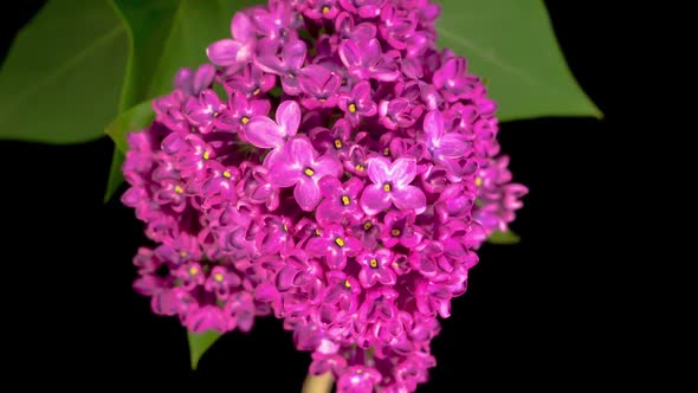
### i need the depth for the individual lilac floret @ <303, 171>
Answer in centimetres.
29.9 cm

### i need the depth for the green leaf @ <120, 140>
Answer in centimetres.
34.2 cm

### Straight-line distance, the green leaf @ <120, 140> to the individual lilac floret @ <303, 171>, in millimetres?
68 mm

